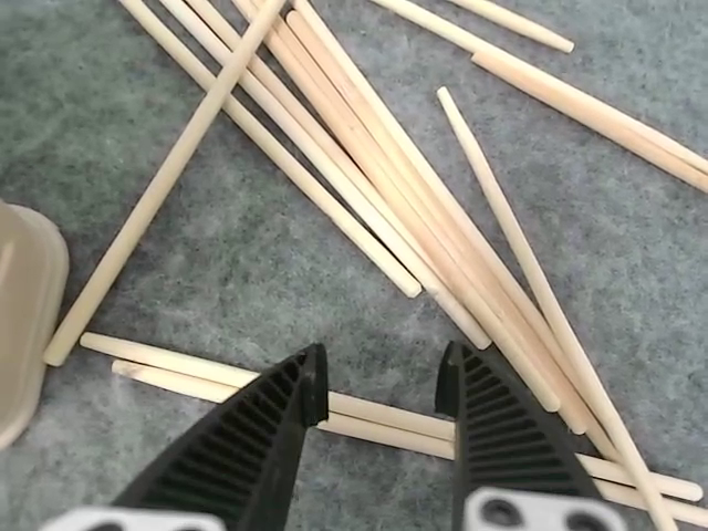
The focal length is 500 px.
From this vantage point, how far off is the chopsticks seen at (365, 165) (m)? 0.171 m
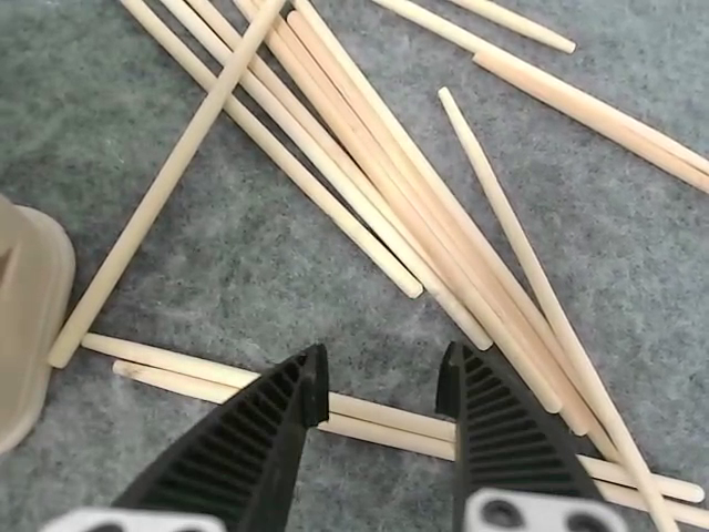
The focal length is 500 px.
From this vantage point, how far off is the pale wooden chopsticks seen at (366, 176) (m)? 0.172 m
